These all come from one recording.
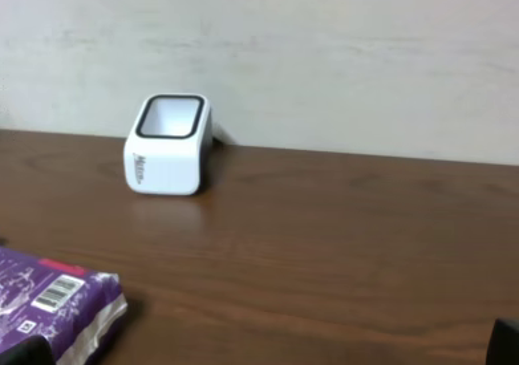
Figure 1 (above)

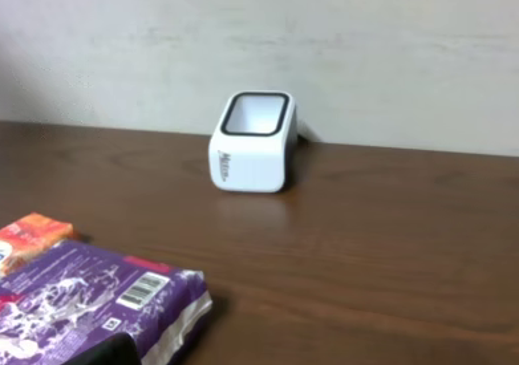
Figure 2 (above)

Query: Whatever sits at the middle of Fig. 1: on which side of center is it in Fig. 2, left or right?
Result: Right
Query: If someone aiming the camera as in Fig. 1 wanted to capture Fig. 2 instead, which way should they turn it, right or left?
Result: Left
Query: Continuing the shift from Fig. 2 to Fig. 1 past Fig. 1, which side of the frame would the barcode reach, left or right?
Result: Left
